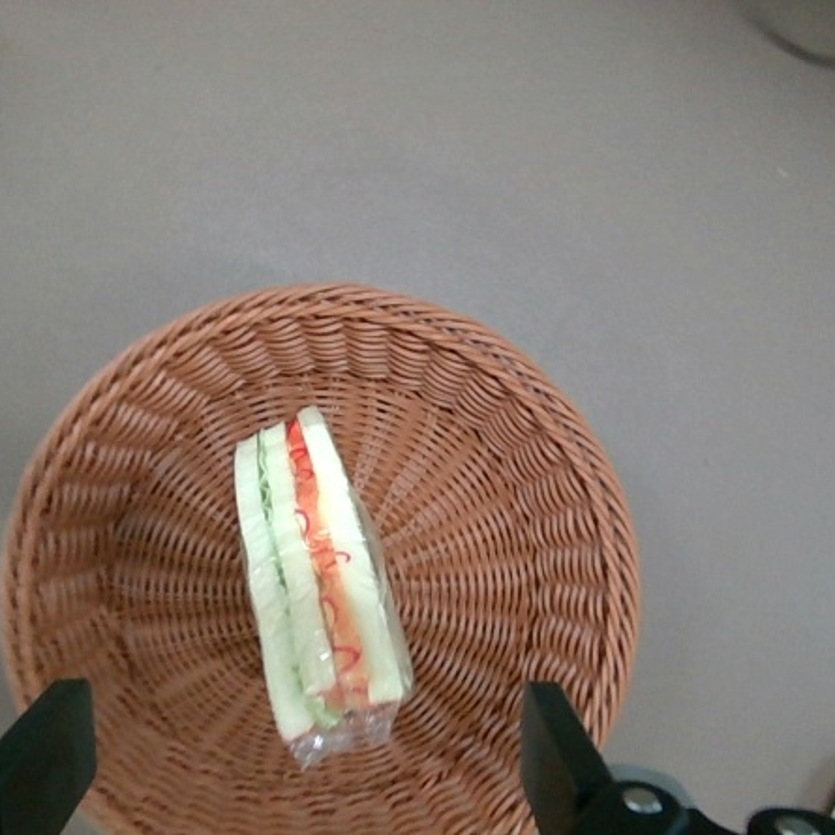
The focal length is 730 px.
TCP correction for the basket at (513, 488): 8.9 centimetres to the right, 0.2 centimetres up
fingertip approach distance the sandwich: 12.1 centimetres
